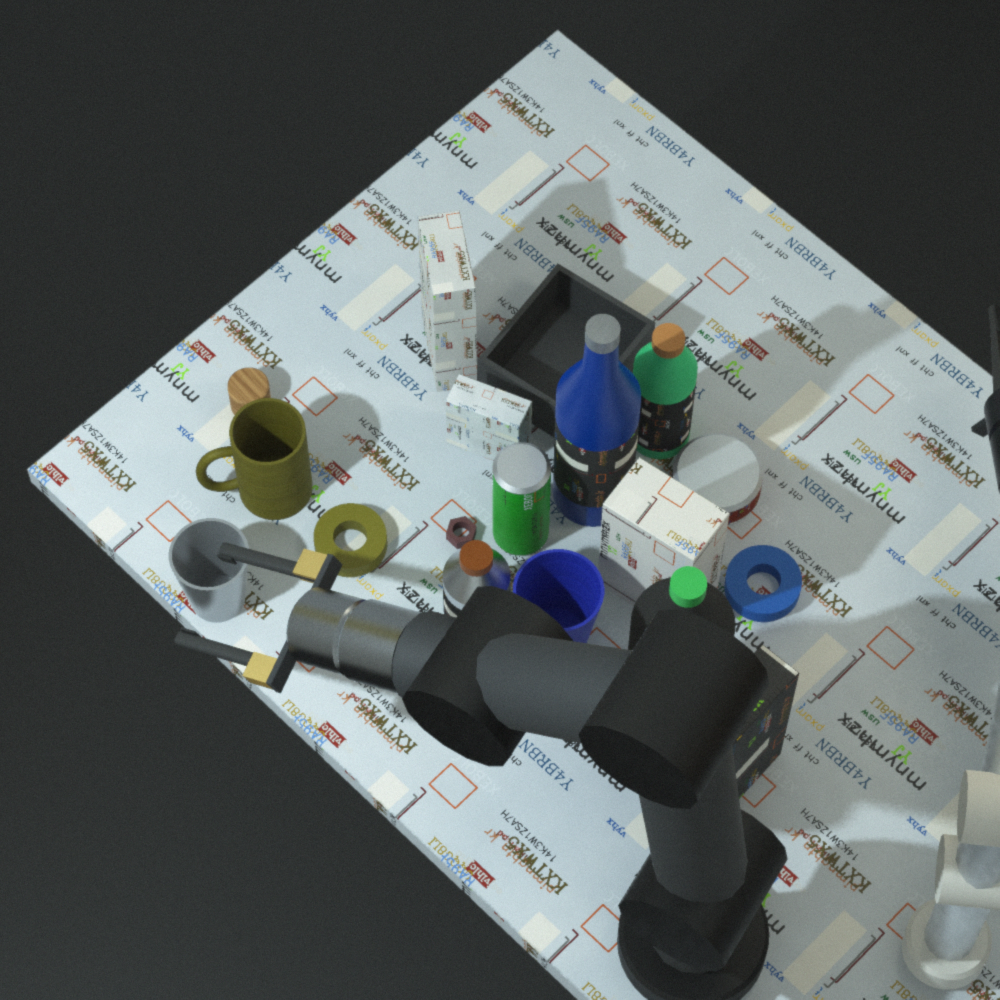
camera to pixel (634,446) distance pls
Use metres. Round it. Pixel (634,446) is at a depth of 2.6 m.
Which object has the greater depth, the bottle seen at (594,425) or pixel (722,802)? Comparing how far the bottle seen at (594,425) and pixel (722,802) are from the camera, the farther is the bottle seen at (594,425).
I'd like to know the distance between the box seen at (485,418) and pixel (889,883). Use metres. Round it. Going straight from the box seen at (485,418) to pixel (889,883) covers 0.6 m.
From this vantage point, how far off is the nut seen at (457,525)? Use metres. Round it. The distance between the lens and the nut seen at (457,525) is 2.7 m.
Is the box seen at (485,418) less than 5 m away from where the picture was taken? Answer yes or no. yes
